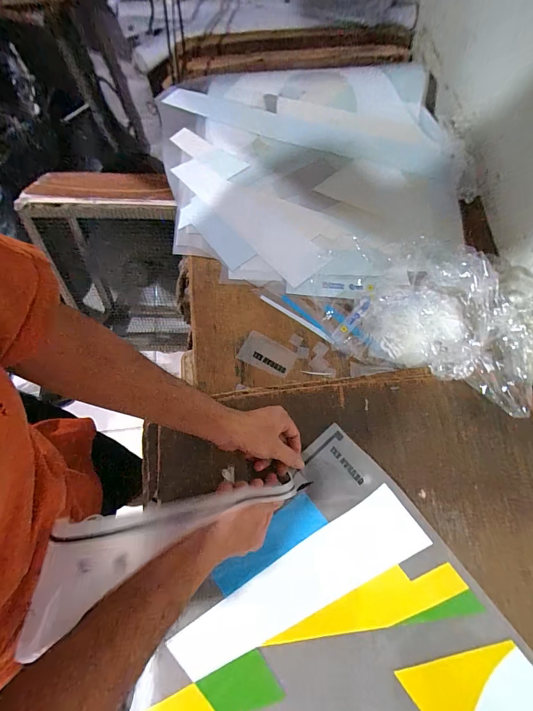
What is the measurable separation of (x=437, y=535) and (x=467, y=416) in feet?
0.605

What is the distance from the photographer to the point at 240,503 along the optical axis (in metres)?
0.363

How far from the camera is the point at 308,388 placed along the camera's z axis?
0.532 m

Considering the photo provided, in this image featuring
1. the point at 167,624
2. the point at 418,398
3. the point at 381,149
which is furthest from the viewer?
the point at 381,149

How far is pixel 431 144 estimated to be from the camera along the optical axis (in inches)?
27.28

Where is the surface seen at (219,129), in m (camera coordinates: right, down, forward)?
(-0.100, -0.480, 0.702)

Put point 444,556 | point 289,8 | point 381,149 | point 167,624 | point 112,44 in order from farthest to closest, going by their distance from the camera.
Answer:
point 112,44 > point 289,8 > point 381,149 > point 444,556 > point 167,624

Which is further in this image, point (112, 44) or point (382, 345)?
point (112, 44)

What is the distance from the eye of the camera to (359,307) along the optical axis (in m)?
0.605

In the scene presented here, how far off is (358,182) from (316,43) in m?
0.451

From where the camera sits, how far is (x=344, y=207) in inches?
26.48

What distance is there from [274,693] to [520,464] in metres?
0.459

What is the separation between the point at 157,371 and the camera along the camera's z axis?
37.8 cm

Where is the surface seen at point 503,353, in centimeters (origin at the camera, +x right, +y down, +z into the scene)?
(41.4, -0.4, 57.6)

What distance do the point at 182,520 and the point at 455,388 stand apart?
45.6cm

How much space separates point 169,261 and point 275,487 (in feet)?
2.959

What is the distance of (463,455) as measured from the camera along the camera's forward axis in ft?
1.664

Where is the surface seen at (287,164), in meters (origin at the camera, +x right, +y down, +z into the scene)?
(0.044, -0.399, 0.690)

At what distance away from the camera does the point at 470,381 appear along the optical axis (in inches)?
20.88

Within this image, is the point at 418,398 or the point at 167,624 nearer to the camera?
the point at 167,624

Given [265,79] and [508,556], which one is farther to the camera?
[265,79]

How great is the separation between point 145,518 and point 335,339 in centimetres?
40.7

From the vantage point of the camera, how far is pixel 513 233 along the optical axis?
60.3cm
